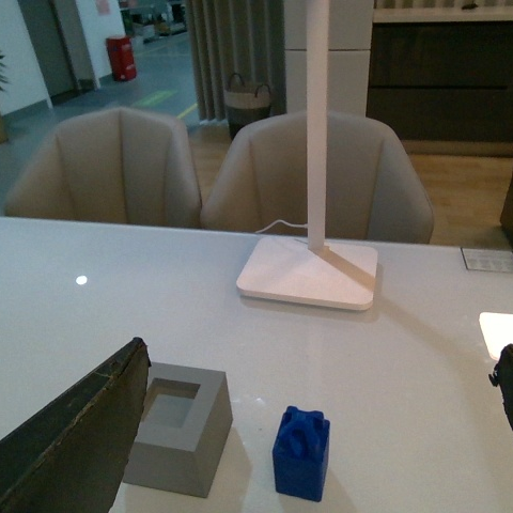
Q1. Vertical offset of the small deep-blue plastic block w.r.t. gripper axis, end-effector frame. Report lengths in m. Return JSON. Positive means up.
A1. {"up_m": -0.259}

Q2. Along the approach axis, how far is the small deep-blue plastic block ahead of the jaws? Report lengths in m. Return JSON.
A2. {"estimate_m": 0.164}

